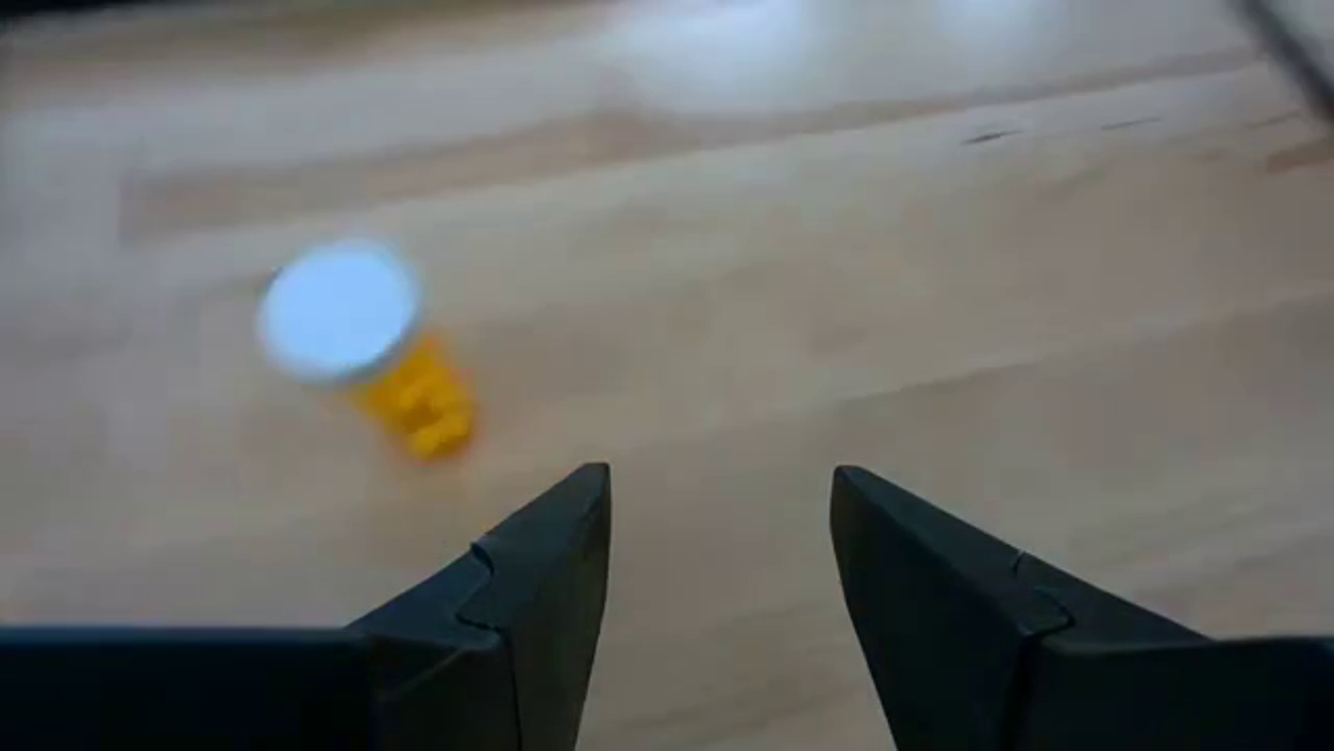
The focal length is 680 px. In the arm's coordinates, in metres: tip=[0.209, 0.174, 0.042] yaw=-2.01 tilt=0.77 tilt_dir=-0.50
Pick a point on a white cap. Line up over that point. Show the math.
White cap: at (340, 305)
Going straight down, the gripper lands at: (699, 565)
Gap right in the picture ≈ -0.071 m
Gap up in the picture ≈ 0.036 m
Picture right, in the arm's axes = (cos(yaw), sin(yaw)) = (cos(-2.01), sin(-2.01)) = (-0.425, -0.905)
Picture up, in the arm's axes = (-sin(yaw), cos(yaw)) = (0.905, -0.425)
Move = gap right × picture right + gap up × picture up = -0.071 × (-0.425, -0.905) + 0.036 × (0.905, -0.425) = (0.063, 0.049) m
Target = tip + move = (0.209, 0.174) + (0.063, 0.049) = (0.272, 0.223) m
Length of the move = √(0.063² + 0.049²) = 0.080 m
Lined up before moving (within 0.02 m)? 0.080 ≥ 0.02, so no
